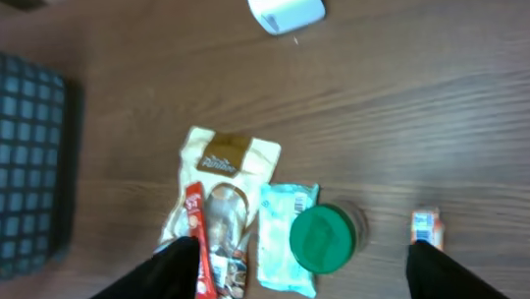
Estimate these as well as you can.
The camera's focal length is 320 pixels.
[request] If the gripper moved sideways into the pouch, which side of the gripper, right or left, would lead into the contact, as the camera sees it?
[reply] left
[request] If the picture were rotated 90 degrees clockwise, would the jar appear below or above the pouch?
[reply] below
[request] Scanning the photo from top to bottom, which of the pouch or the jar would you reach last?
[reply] the jar
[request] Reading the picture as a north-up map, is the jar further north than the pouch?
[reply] no
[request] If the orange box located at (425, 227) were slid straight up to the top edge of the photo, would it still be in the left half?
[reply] no
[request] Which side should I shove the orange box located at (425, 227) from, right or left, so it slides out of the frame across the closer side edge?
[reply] left
